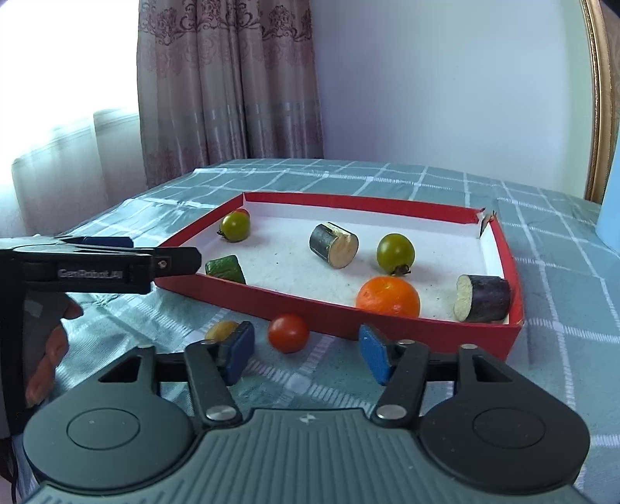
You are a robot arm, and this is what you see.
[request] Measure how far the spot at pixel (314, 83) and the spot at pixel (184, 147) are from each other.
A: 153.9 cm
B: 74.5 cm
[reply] B
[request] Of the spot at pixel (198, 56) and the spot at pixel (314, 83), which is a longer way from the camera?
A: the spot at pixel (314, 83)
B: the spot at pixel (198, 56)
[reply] A
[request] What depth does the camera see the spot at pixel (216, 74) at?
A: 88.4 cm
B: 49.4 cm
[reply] A
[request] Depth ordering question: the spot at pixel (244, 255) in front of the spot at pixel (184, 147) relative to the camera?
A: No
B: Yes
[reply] B
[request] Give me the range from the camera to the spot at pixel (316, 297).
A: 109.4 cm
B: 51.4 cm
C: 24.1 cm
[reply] C
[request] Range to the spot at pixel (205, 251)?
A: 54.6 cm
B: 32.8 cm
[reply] B
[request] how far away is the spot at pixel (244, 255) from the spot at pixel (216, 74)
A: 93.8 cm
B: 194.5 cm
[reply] A
